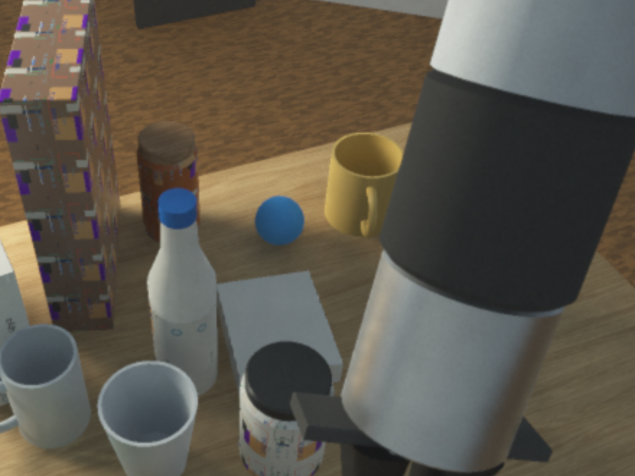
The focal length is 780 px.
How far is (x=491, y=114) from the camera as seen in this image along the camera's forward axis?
222mm

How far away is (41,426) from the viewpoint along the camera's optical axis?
0.662m

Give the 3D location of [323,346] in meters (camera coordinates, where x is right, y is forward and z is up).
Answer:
(0.005, 0.764, -0.106)

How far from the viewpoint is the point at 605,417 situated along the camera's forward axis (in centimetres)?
77.6

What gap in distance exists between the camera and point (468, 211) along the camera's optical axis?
22.9cm

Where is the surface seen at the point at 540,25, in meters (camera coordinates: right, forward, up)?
(0.058, 0.213, 0.056)

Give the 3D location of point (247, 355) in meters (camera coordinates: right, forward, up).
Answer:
(-0.068, 0.747, -0.114)

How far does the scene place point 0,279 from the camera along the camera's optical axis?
613 mm

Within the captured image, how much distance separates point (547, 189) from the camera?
224 millimetres

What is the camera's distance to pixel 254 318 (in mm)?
781

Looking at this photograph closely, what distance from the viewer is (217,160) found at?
2.346 m

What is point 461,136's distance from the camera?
228 mm
